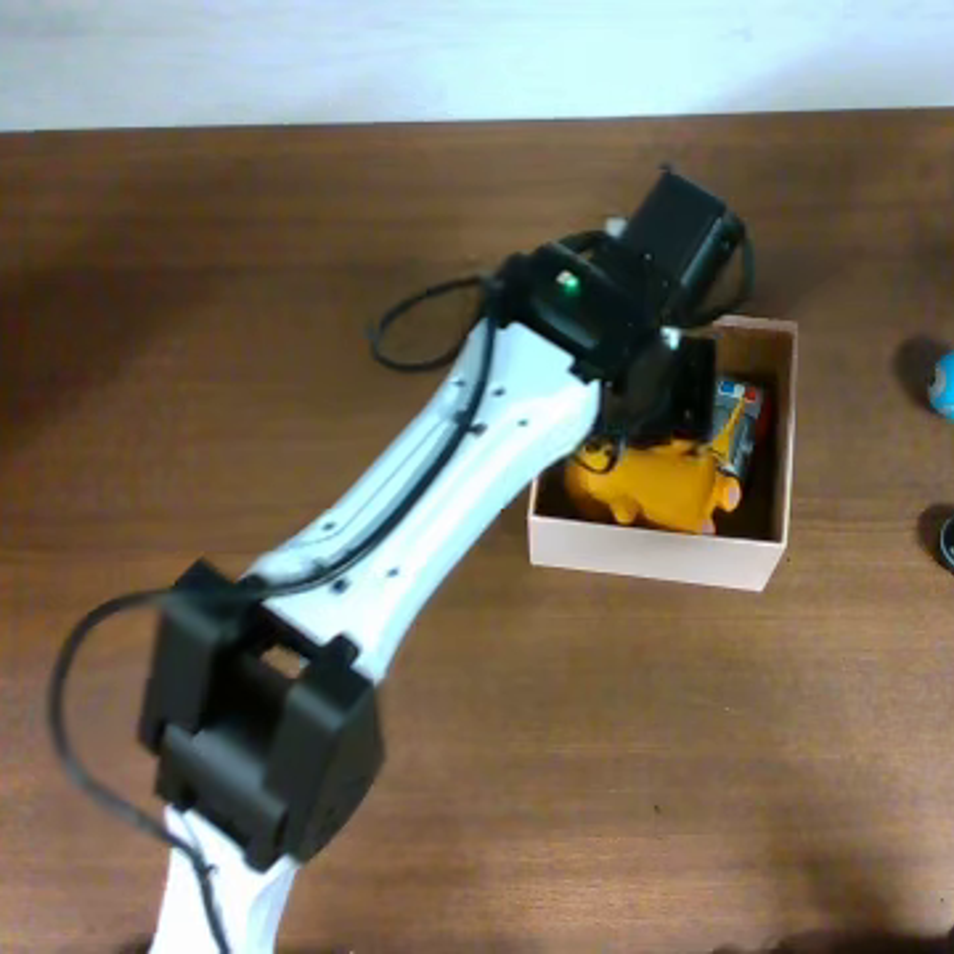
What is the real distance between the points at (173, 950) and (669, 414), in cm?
40.5
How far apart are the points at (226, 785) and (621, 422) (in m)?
0.320
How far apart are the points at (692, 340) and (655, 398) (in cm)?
6.4
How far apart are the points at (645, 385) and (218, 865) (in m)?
0.305
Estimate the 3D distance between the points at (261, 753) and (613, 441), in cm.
33.1
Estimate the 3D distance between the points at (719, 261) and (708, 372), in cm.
9.9
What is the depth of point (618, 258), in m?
0.632
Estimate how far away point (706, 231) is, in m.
0.633
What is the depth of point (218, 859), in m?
0.552
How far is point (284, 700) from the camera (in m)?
0.522
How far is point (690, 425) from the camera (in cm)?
73.7
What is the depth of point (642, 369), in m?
0.584
